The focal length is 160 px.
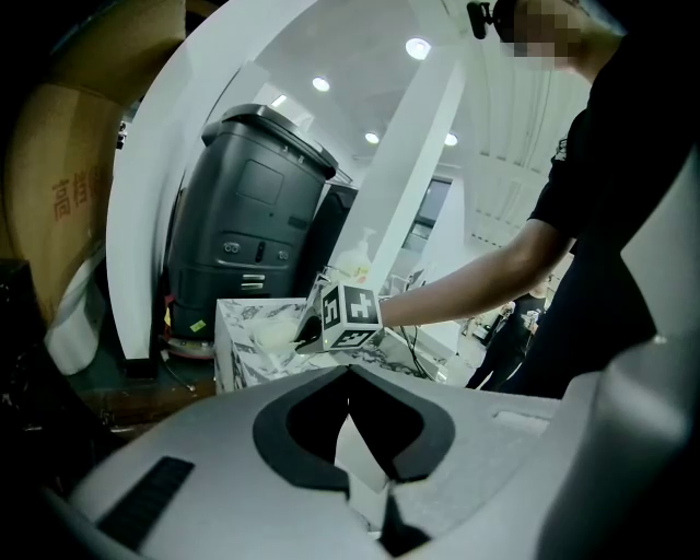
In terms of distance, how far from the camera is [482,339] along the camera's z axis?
134.22 inches

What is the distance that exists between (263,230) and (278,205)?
0.115 meters

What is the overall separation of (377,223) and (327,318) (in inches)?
22.67

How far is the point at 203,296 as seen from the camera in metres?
0.503

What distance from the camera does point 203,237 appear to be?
1.455 ft

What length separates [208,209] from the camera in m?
0.419

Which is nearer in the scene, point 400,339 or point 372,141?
point 400,339

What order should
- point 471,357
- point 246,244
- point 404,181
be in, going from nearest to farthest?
1. point 246,244
2. point 404,181
3. point 471,357

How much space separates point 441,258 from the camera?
5017 millimetres

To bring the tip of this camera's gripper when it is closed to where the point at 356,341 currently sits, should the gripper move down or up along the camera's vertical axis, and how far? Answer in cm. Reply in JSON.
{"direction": "down", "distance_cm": 3.3}

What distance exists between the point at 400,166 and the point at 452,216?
541.4 cm

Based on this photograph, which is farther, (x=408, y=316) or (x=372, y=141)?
(x=372, y=141)

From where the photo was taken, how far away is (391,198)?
65.9cm

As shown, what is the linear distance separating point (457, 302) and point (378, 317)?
0.138 m

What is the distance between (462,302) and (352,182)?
17.512 ft

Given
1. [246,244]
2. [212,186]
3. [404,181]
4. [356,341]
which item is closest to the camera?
[356,341]

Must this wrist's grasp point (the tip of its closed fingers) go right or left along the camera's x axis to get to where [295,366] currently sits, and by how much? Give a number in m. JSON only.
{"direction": "left", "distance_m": 0.166}

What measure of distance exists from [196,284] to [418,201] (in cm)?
102.5

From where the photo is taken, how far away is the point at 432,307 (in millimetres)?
258

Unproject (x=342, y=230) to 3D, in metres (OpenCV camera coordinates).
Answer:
(-0.036, -0.251, 0.810)

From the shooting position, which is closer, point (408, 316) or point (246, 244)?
point (408, 316)

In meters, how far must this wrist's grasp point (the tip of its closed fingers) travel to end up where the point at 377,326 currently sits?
0.109

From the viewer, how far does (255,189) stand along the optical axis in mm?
486

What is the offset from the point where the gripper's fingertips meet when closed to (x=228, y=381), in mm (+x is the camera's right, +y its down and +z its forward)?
(-265, 160, 160)

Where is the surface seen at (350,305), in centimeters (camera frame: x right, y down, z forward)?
(0.1, 3.2, 20.6)

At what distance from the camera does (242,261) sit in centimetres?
56.9

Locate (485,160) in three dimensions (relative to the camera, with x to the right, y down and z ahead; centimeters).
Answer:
(184.0, -163.7, 157.7)
